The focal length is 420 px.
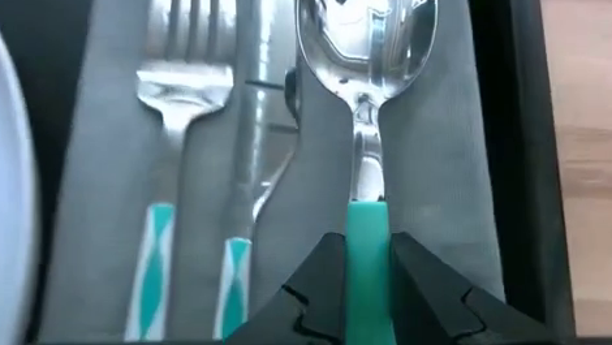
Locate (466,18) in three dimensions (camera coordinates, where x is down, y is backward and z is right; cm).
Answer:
(-4.9, -13.4, 5.2)

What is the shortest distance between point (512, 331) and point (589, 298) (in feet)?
0.284

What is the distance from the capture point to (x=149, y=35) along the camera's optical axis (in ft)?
0.464

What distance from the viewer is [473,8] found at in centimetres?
13.8

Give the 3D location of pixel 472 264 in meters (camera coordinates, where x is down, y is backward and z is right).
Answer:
(0.026, -0.114, 0.046)

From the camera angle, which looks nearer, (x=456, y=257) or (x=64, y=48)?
(x=456, y=257)

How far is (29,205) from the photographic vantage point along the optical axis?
0.413 feet

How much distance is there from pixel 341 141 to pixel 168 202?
0.180ft

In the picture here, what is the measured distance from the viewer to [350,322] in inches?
3.74

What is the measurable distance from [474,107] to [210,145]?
82mm

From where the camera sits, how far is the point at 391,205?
12.2 cm

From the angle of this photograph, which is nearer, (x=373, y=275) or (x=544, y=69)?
(x=373, y=275)

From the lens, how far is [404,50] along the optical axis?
12.2 centimetres

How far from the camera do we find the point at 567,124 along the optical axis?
0.139 m

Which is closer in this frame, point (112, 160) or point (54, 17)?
point (112, 160)

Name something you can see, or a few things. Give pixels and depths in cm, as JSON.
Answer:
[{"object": "fork", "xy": [185, 82], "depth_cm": 13.6}, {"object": "knife", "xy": [250, 121], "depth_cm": 13.4}, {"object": "grey napkin", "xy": [455, 175], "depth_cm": 12.4}]

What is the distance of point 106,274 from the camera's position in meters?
0.126

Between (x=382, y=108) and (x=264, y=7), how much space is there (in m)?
0.052
